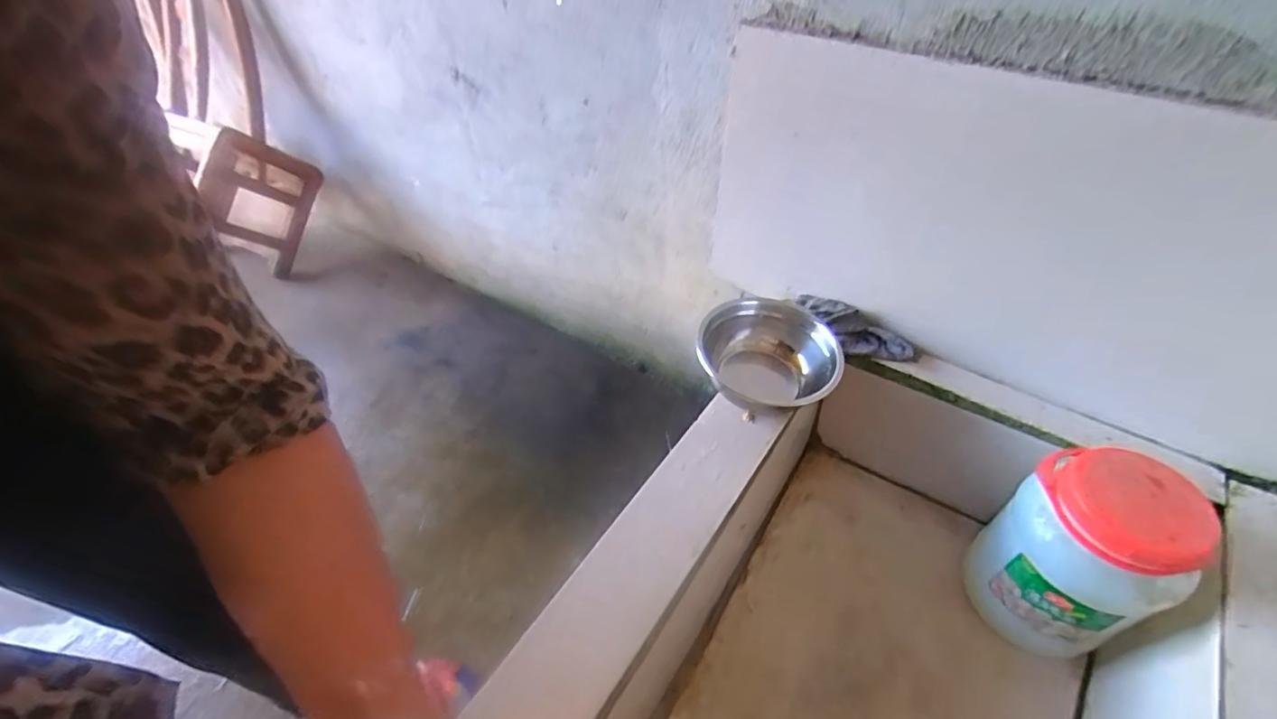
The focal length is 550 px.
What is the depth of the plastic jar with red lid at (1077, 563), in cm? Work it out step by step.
Opposite edges: (1169, 465), (1016, 646)
Actual size ≈ 29.4 cm
Size in the image = √((1169 − 1016)² + (646 − 465)²) = 237 px
Depth = focal length × actual size ÷ size in the image = 550 × 29.4 ÷ 237 = 68.2 cm
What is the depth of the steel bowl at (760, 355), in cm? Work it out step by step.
Opposite edges: (696, 355), (844, 355)
Actual size ≈ 20.5 cm
Size in the image = 844 − 696 = 148 px
Depth = focal length × actual size ÷ size in the image = 550 × 20.5 ÷ 148 = 76.2 cm
